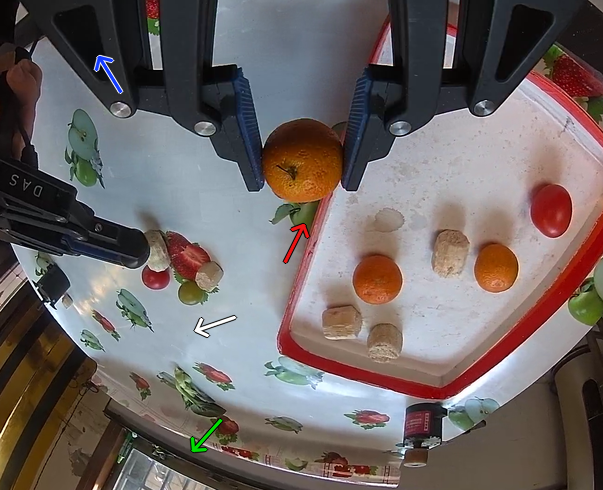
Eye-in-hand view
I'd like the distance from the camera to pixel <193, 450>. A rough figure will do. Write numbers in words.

forty-one inches

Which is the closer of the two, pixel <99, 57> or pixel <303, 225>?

pixel <99, 57>

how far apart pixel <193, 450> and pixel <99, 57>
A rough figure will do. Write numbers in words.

fifty-nine inches

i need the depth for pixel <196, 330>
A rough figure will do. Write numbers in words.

fourteen inches

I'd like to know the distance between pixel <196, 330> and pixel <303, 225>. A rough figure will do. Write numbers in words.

nine inches

